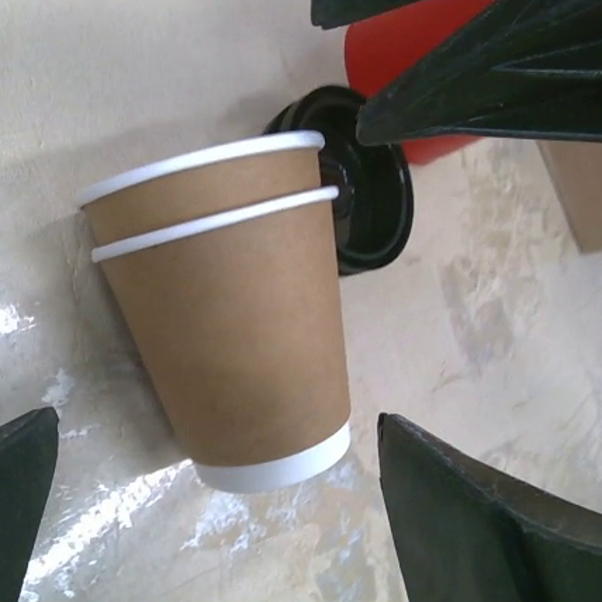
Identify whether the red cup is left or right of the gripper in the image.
The answer is right.
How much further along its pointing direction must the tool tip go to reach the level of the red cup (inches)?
Close to 9.8 inches.
